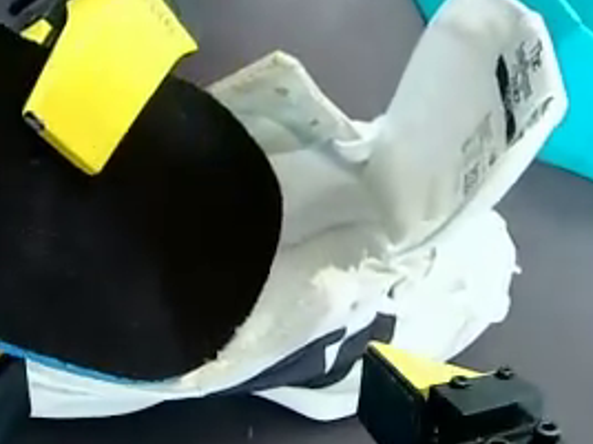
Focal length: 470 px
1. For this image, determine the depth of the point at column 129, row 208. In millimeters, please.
Estimated at 95 mm.
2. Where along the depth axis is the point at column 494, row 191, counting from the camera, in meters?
I'd estimate 0.123 m.
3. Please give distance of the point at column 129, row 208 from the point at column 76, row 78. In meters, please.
It's about 0.030 m.
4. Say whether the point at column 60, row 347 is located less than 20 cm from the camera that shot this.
yes
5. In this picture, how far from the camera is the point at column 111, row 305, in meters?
It's roughly 0.084 m from the lens.
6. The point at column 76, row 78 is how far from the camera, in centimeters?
Close to 7.8 cm.
